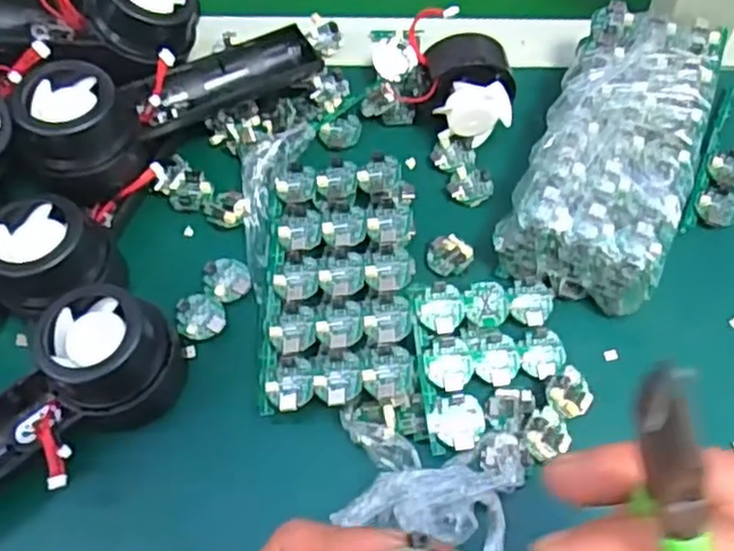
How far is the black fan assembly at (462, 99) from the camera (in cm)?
41.9
